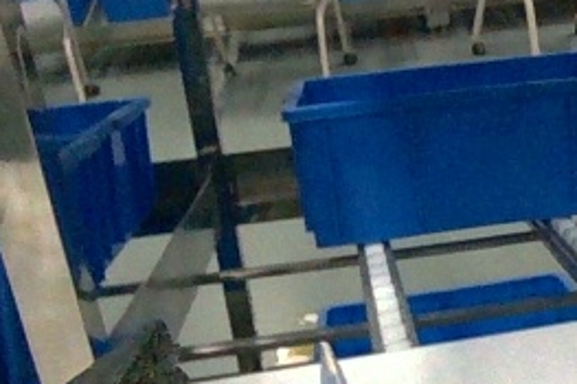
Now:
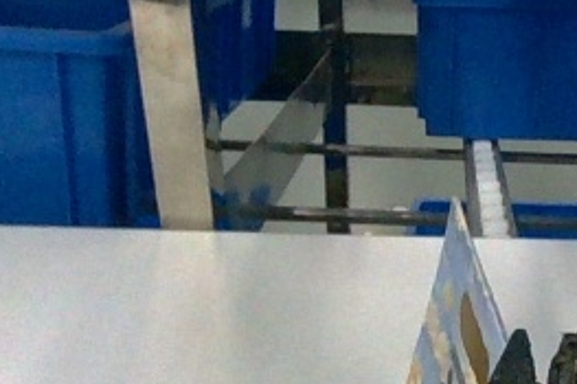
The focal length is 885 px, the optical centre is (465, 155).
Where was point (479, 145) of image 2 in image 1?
[371, 250]
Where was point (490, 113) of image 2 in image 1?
[376, 216]
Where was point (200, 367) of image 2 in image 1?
out of view
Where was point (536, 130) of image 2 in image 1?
[425, 225]
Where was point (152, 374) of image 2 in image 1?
out of view
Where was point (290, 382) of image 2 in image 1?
out of view
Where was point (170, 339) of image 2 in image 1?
out of view
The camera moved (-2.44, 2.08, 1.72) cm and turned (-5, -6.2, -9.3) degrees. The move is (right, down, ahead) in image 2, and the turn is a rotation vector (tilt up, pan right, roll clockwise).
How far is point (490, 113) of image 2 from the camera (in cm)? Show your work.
Match in image 1: (376, 216)
Lens distortion: small
Corrected for the turn = (376, 216) rotated by (5, 6.2, 9.3) degrees = (469, 131)
Parallax in x = 469 - 490 = -21 px
Pixels from centre = 469 - 465 = 4 px
Depth = (focal length * move right - pixels from centre * move ahead) / parallax = (885 * (-2.44) - 4 * 1.72) / (-21) = (-2159.4 - 6.88) / (-21) = -2166.28 / (-21) = 103.2 cm
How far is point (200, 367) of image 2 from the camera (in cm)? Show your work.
Match in image 1: out of view, so can't triangulate
Estimated depth ~ 50.2 cm
